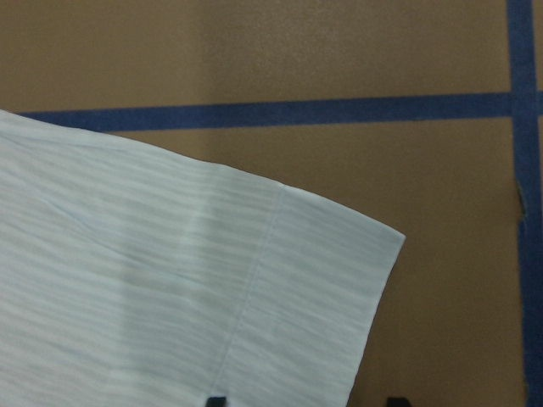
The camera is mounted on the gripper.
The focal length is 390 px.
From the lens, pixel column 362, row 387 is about 15 cm away.
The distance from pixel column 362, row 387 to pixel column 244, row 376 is 5 cm.
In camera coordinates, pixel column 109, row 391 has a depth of 16 cm.
